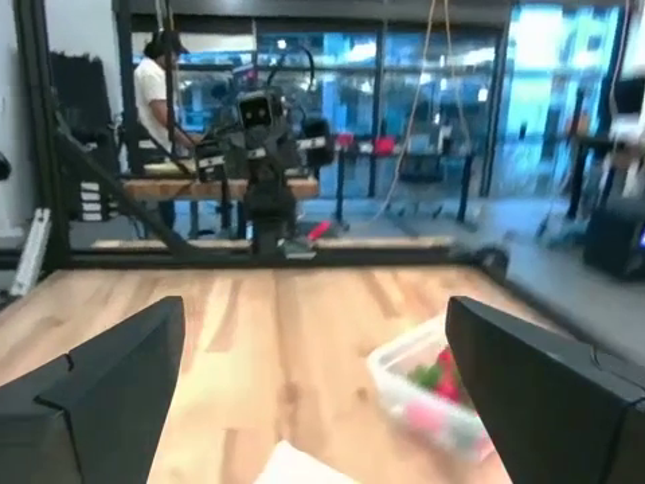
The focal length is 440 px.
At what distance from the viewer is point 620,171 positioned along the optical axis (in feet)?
12.050

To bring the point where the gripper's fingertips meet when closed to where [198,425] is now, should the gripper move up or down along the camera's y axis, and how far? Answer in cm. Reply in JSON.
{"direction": "down", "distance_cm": 14.0}

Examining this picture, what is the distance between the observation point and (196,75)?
13.616ft

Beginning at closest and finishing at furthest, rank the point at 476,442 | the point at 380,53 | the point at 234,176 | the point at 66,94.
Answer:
the point at 476,442 < the point at 234,176 < the point at 66,94 < the point at 380,53

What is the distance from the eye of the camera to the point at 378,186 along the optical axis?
4.733 metres

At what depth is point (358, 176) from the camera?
185.33 inches

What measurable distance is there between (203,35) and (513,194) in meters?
3.630

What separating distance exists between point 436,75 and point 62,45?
11.320ft

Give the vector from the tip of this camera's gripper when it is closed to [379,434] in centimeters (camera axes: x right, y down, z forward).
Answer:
(4.6, 14.4, 26.2)

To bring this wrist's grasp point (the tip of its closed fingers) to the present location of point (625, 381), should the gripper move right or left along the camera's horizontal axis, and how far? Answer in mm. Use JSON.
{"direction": "right", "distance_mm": 44}

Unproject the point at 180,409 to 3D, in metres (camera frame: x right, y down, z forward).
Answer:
(-0.128, 0.151, 0.385)

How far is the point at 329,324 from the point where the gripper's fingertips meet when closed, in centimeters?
46.4

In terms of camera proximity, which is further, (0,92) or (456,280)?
(0,92)

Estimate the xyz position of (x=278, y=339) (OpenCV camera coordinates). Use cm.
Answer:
(-5.3, 11.6, 52.3)

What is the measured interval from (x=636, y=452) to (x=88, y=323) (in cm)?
58.9

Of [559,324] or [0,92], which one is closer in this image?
[559,324]

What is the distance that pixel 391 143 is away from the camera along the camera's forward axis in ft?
15.237

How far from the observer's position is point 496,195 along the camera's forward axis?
189.82 inches

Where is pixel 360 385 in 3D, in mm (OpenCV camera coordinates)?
(37, 142, 439)

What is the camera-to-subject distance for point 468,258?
31.84 inches

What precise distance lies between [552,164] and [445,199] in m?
1.151

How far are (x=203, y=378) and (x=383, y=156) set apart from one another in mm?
4430

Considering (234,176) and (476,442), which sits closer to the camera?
(476,442)

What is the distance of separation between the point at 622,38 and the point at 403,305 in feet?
16.034

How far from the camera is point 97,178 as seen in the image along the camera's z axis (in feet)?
2.251

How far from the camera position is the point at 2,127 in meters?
3.315

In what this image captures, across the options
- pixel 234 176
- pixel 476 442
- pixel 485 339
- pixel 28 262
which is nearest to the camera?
pixel 485 339
